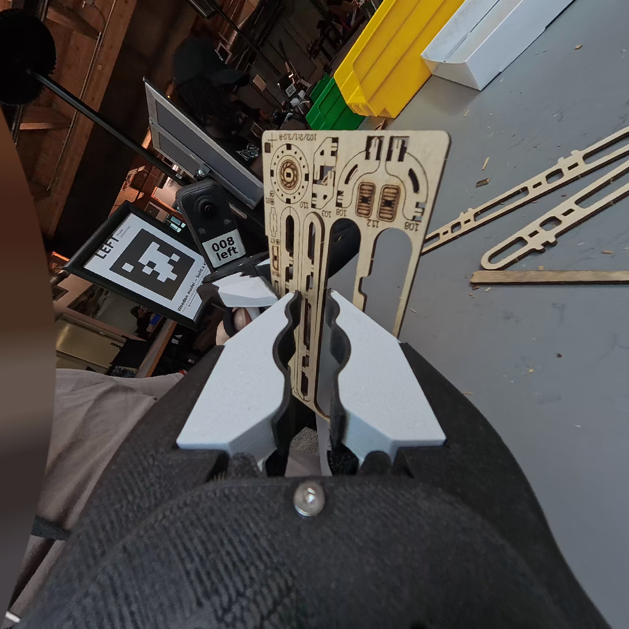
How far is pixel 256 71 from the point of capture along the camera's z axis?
4788 mm

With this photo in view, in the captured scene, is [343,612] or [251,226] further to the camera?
[251,226]

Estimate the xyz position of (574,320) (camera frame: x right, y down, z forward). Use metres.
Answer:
(0.115, 0.003, 0.117)

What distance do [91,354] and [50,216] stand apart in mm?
2495

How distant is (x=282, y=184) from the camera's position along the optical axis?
135mm

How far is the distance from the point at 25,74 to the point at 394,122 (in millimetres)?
1877

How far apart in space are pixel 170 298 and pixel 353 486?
76.7 cm

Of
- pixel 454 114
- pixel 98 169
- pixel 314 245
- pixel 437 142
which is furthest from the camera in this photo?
pixel 98 169

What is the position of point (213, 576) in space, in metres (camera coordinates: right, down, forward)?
(-0.016, 0.041, 0.041)

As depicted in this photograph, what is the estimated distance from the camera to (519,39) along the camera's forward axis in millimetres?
240

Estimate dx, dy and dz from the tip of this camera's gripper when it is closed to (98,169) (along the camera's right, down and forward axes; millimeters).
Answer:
(-3519, -2354, 4147)

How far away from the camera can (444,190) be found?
23.6cm

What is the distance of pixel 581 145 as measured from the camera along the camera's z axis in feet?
0.51

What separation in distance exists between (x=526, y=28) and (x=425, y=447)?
1.224 feet

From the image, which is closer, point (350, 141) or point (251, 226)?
point (350, 141)

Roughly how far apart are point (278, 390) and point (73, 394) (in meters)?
0.34

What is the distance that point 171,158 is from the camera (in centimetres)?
74.7

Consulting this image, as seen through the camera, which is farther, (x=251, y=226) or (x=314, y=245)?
(x=251, y=226)

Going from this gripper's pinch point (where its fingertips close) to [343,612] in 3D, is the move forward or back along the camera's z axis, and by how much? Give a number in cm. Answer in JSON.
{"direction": "back", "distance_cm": 11.5}

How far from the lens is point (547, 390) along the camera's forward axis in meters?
0.11

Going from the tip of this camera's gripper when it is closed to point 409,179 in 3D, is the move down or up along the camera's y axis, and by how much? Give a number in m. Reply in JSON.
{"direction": "up", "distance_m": 0.036}

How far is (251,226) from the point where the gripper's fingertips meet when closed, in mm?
821

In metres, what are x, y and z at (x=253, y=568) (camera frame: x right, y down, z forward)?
(-0.010, 0.040, 0.042)

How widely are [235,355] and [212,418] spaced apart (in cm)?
2.5

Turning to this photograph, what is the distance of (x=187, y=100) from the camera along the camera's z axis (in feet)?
2.65

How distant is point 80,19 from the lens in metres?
3.17

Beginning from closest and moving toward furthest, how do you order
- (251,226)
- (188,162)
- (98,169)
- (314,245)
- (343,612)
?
1. (343,612)
2. (314,245)
3. (188,162)
4. (251,226)
5. (98,169)
